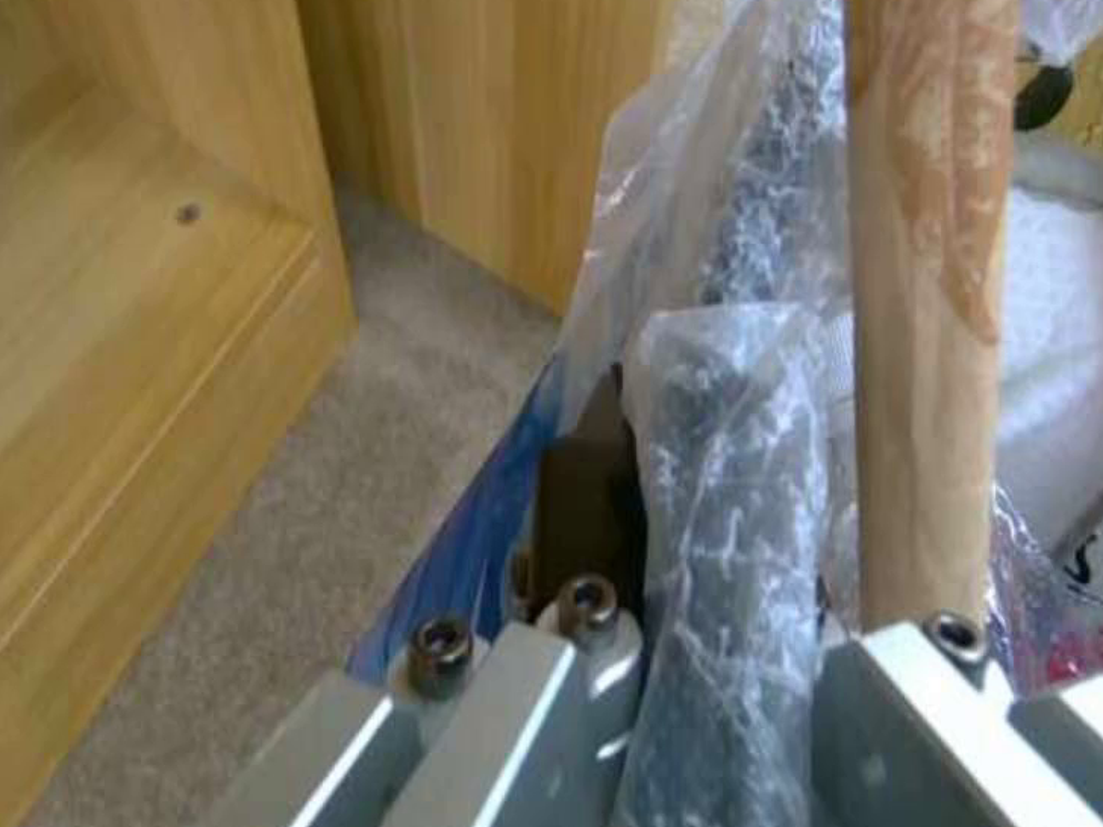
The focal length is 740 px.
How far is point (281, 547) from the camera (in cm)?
46.0
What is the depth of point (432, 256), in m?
0.56
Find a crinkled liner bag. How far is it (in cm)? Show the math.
Position in the image: (721, 382)
Opposite edges: (645, 600), (815, 608)
Span in pixels = sqrt((815 - 645)**2 + (608 - 600)**2) = 170 px
Physical span ~ 2.1 cm
Depth = focal length * physical span / span in pixels = 740 * 2.1 / 170 = 9.1 cm
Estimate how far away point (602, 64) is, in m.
0.41
